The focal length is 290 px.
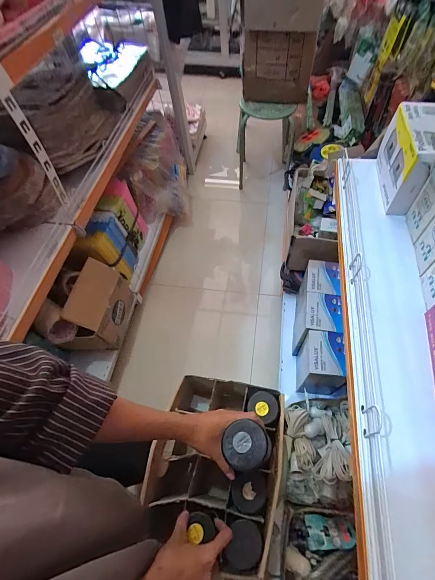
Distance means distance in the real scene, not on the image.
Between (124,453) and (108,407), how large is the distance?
1.288 feet

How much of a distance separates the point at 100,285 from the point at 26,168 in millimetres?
403

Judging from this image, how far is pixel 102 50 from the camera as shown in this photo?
4.801 ft

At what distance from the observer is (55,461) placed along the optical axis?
0.29m

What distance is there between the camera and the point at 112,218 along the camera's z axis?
4.053ft

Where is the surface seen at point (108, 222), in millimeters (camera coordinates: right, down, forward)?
(-422, -273, 1207)

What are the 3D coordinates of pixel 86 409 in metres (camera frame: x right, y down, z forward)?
(-0.124, 0.115, 0.303)

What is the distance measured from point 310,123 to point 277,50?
671mm

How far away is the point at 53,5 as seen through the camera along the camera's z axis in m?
0.82

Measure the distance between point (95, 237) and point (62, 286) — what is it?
213 millimetres

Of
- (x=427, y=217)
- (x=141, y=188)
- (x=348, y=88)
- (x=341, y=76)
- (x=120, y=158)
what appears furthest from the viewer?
(x=341, y=76)

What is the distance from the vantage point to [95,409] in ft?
1.01

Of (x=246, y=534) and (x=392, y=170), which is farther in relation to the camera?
(x=392, y=170)

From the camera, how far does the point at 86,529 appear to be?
0.27 meters

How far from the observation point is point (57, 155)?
3.315 feet

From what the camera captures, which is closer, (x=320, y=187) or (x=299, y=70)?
(x=320, y=187)

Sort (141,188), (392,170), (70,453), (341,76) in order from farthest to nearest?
1. (341,76)
2. (141,188)
3. (392,170)
4. (70,453)

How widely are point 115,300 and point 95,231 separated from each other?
0.907ft

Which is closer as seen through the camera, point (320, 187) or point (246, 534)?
point (246, 534)

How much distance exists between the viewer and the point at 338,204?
633 mm

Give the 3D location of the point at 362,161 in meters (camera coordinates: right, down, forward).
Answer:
(0.357, -0.314, 0.668)

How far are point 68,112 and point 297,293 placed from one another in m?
1.11

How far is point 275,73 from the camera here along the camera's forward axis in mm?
1374
